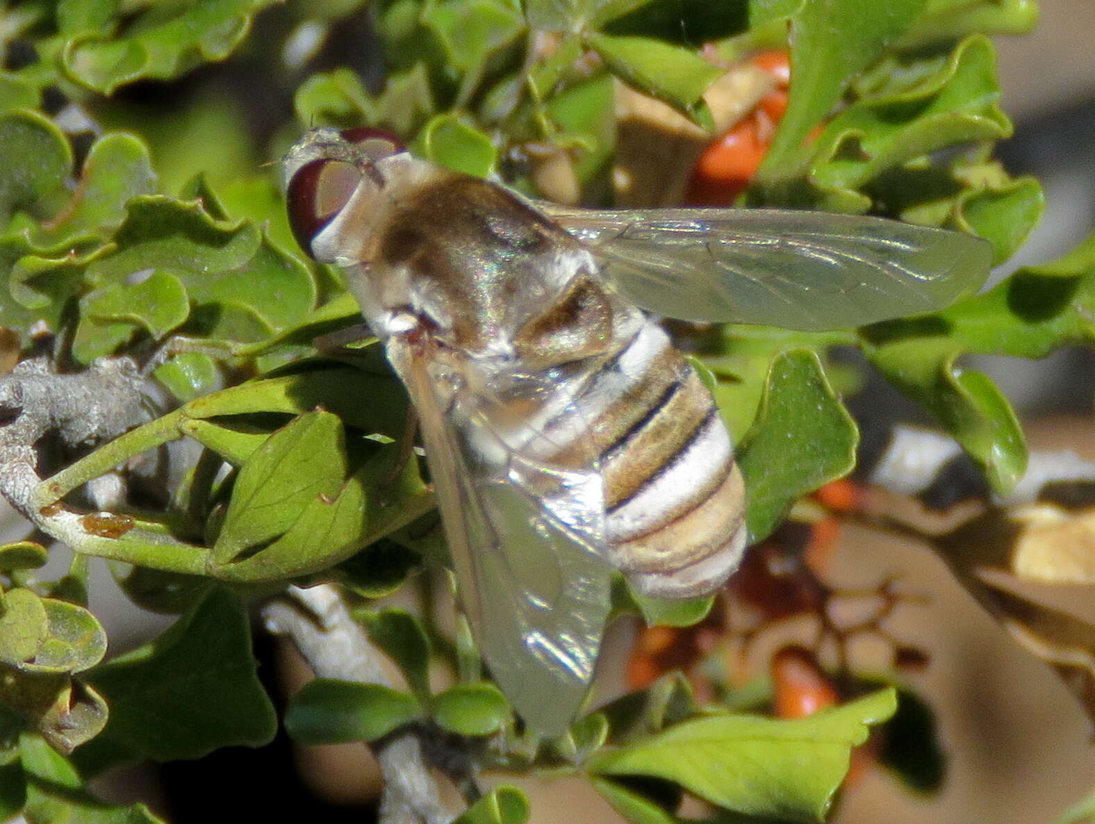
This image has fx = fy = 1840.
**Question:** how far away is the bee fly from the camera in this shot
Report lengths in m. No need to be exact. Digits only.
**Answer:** 0.04

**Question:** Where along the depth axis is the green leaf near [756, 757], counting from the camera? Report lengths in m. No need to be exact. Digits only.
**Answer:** 0.04

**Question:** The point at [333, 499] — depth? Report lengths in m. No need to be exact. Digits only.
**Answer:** 0.03

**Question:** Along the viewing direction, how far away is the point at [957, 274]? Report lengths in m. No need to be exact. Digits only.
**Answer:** 0.04

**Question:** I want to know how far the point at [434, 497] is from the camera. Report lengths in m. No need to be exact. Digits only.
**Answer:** 0.04

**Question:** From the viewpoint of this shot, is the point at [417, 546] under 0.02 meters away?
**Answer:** No.

